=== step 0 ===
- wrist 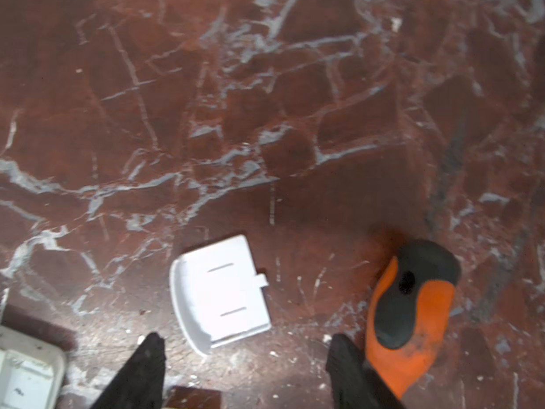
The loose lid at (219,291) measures 0.049 metres across.
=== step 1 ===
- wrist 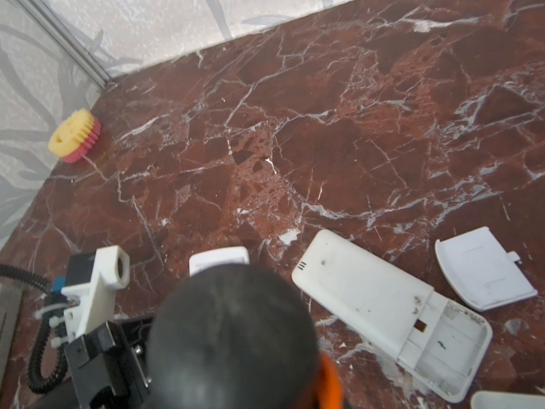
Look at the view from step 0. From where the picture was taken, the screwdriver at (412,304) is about 0.134 metres away.
